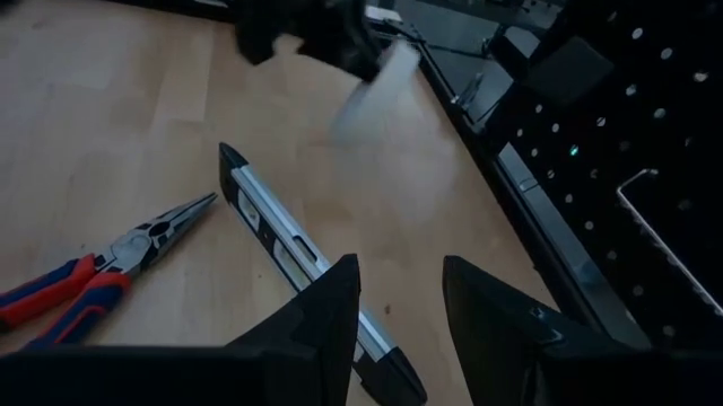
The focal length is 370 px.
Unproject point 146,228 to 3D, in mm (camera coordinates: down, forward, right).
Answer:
(16, 241, -145)

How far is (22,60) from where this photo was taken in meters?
0.336

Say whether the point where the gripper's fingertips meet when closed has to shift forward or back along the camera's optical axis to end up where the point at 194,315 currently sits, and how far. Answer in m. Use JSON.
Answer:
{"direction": "forward", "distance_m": 0.119}

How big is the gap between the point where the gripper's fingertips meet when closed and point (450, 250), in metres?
0.229

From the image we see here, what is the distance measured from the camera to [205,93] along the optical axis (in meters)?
0.380

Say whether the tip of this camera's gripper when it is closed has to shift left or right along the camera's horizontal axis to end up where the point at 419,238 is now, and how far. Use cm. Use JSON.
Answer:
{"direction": "right", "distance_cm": 3.8}

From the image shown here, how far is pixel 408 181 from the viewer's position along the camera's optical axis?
37.7cm

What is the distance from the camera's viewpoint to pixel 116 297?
21.2cm

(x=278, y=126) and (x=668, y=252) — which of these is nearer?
(x=668, y=252)

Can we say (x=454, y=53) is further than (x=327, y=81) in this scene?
Yes

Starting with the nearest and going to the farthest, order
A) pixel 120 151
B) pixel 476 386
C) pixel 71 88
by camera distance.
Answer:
1. pixel 476 386
2. pixel 120 151
3. pixel 71 88

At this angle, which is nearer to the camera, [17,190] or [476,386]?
[476,386]

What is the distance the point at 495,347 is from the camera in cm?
7.1

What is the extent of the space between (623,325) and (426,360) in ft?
0.547

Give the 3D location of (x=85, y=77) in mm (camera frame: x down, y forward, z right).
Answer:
(-121, 345, -267)

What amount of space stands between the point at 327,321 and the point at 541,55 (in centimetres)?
39.8

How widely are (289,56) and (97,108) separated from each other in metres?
0.238

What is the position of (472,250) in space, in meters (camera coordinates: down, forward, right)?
(0.043, 0.335, 0.099)

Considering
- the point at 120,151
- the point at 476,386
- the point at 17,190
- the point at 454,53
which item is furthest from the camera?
the point at 454,53

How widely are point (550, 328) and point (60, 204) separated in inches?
12.17

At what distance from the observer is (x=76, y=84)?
33.6 centimetres

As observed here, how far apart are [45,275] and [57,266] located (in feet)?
0.080

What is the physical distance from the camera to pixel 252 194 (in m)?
0.258

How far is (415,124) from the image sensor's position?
0.456 meters

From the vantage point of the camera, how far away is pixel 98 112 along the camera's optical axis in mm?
320

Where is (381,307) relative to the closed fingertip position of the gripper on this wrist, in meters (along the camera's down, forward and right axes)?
(0.057, 0.160, 0.001)

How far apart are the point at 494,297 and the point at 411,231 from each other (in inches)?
9.99
